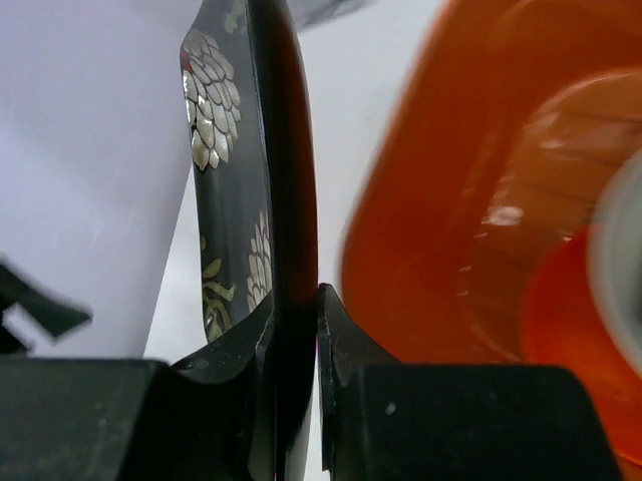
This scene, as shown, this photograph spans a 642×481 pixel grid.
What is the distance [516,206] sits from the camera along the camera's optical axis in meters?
0.33

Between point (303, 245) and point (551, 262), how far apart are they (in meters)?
0.26

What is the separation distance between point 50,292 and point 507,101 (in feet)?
2.79

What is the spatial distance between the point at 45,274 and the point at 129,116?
353 millimetres

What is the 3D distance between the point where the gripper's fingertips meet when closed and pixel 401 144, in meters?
0.15

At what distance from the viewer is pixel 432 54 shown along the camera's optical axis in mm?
245

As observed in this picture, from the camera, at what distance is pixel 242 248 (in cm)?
22.1

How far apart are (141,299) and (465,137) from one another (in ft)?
2.68

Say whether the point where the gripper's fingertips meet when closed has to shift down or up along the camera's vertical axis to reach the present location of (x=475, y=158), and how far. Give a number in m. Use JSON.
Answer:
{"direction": "up", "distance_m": 0.084}

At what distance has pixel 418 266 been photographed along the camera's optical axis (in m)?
0.30

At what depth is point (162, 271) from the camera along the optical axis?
2.971ft

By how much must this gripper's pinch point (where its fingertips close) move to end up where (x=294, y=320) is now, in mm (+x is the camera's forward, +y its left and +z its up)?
(-41, 1, -4)

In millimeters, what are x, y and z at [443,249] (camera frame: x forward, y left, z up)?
(316, -99, -2)

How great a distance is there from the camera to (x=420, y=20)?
18.74 inches

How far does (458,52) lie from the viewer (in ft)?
0.82

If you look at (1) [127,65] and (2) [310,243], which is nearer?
(2) [310,243]

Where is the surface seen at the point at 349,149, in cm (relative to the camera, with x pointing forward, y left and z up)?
(52.1, -3.8, 12.8)

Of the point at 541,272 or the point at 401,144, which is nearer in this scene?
the point at 401,144

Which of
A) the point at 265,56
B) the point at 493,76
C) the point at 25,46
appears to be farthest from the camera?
the point at 25,46

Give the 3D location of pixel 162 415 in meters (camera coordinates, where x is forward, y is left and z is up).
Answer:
(0.040, 0.016, -0.017)

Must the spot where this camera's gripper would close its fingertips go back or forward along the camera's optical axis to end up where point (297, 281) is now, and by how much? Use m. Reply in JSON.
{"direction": "back", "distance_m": 0.041}

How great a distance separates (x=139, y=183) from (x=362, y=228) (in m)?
0.72

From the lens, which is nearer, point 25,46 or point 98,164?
point 25,46

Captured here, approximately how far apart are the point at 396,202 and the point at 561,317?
0.480 feet

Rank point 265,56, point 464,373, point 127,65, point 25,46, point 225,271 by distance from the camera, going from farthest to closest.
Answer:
point 127,65, point 25,46, point 225,271, point 265,56, point 464,373

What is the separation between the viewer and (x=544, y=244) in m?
0.31

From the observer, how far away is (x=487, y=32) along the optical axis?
25.1 centimetres
